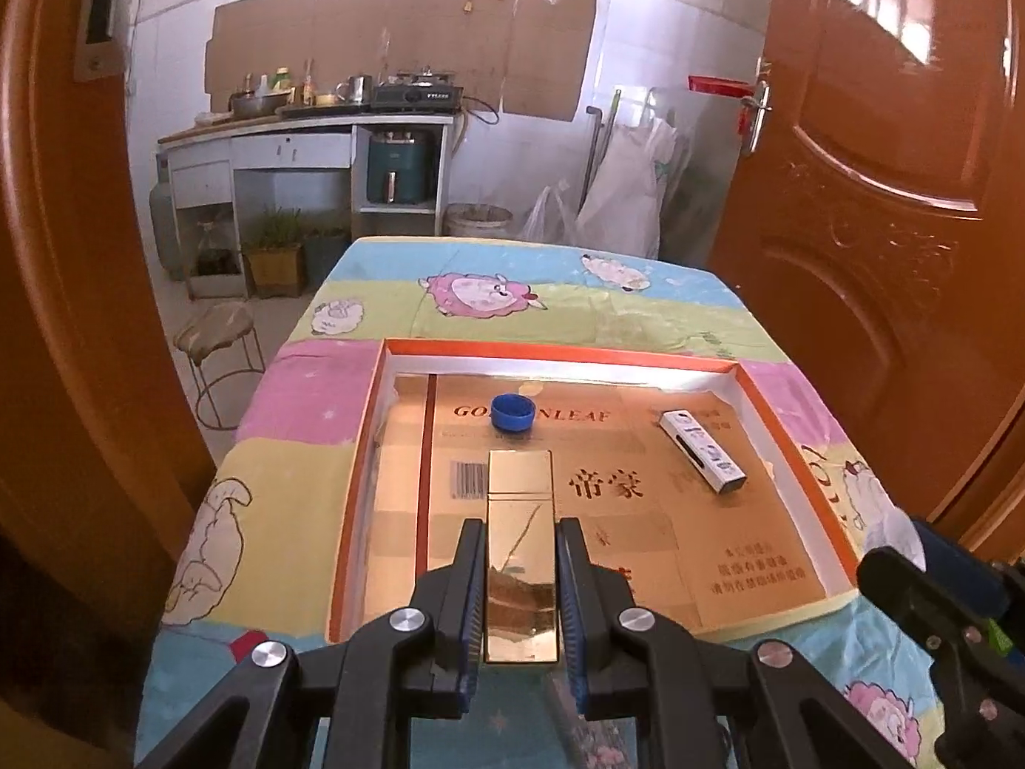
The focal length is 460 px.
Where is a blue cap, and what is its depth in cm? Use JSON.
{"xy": [514, 412], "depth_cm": 31.3}
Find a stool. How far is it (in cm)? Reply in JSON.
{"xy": [222, 342], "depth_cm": 97.4}
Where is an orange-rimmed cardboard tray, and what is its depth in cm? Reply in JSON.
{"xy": [701, 539], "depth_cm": 26.1}
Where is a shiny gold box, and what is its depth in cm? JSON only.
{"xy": [521, 549], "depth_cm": 11.3}
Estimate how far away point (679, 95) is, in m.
1.62
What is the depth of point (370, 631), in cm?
7.6
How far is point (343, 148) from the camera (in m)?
1.30
